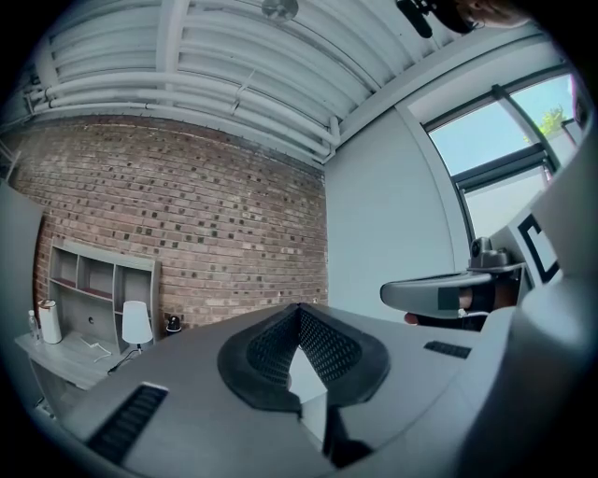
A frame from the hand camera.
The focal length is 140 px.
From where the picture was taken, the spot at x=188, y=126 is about 0.9 meters away.
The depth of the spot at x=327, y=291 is 1.3 meters.
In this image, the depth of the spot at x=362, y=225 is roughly 1.2 meters.
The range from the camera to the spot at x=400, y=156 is 1.0 meters.
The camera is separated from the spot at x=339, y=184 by 1.5 meters.
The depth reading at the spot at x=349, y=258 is 1.2 meters.
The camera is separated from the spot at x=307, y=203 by 1.4 meters.
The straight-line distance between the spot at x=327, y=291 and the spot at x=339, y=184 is 1.2 meters.
